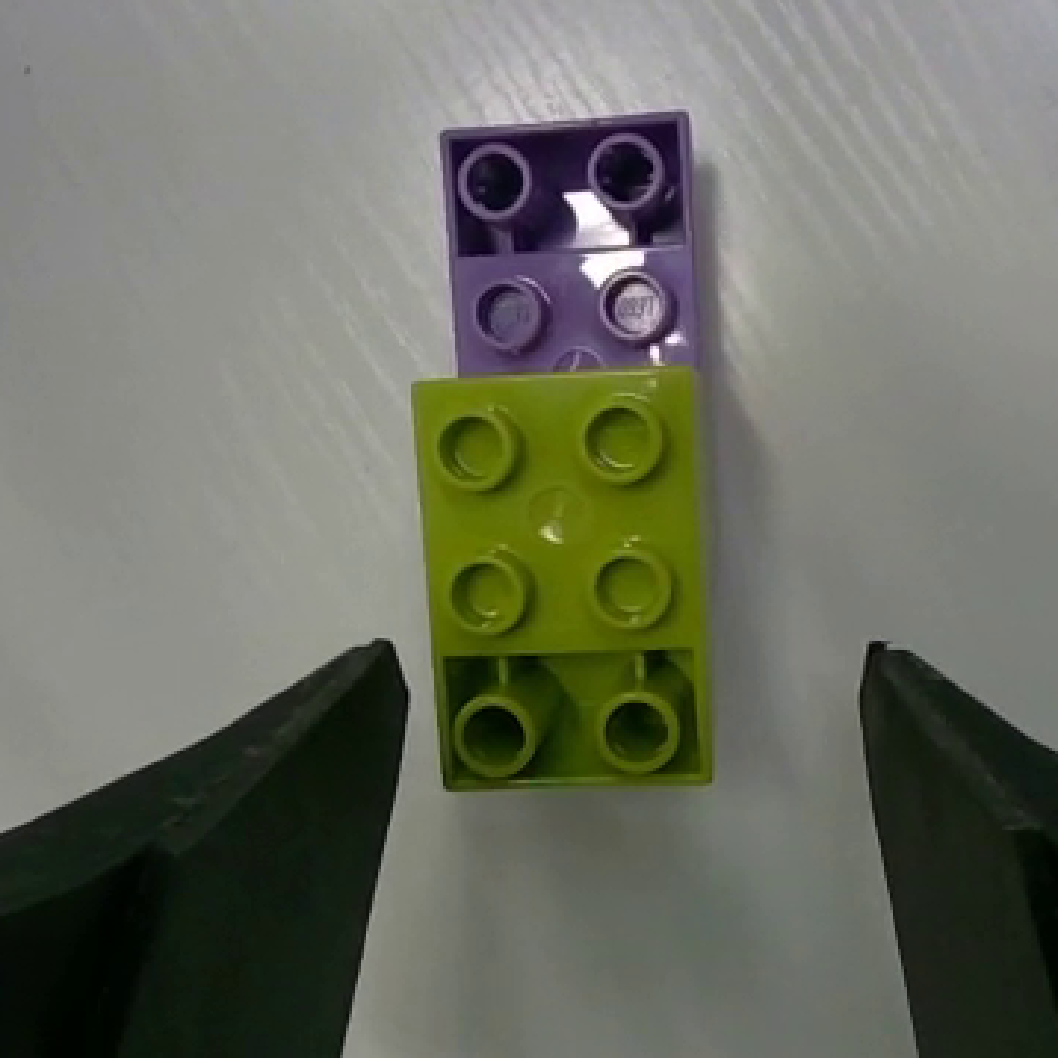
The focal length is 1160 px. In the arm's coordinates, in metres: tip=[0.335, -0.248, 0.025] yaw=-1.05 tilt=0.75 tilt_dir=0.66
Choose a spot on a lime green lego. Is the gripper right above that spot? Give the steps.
Lime green lego: pixel (562, 480)
Where the gripper would land: (629, 683)
Gap right in the picture ≈ -0.004 m
Gap up in the picture ≈ 0.028 m
Picture right, in the arm's axes = (cos(yaw), sin(yaw)) = (cos(-1.05), sin(-1.05)) = (0.498, -0.867)
Picture up, in the arm's axes = (-sin(yaw), cos(yaw)) = (0.867, 0.498)
Move = gap right · picture right + gap up · picture up = -0.004 · (0.498, -0.867) + 0.028 · (0.867, 0.498) = (0.022, 0.017) m
Target = tip + move = (0.335, -0.248) + (0.022, 0.017) = (0.357, -0.231) m
Length of the move = √(0.022² + 0.017²) = 0.028 m
Lined up (within 0.02 m)? 0.028 ≥ 0.02, so no
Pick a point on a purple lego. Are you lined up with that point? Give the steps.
Purple lego: pixel (568, 214)
Where the gripper would land: (629, 683)
Gap right in the picture ≈ -0.008 m
Gap up in the picture ≈ 0.060 m
Picture right, in the arm's axes = (cos(yaw), sin(yaw)) = (cos(-1.05), sin(-1.05)) = (0.498, -0.867)
Picture up, in the arm's axes = (-sin(yaw), cos(yaw)) = (0.867, 0.498)
Move = gap right · picture right + gap up · picture up = -0.008 · (0.498, -0.867) + 0.060 · (0.867, 0.498) = (0.048, 0.037) m
Target = tip + move = (0.335, -0.248) + (0.048, 0.037) = (0.383, -0.211) m
Length of the move = √(0.048² + 0.037²) = 0.061 m
Lined up (within 0.02 m)? 0.061 ≥ 0.02, so no
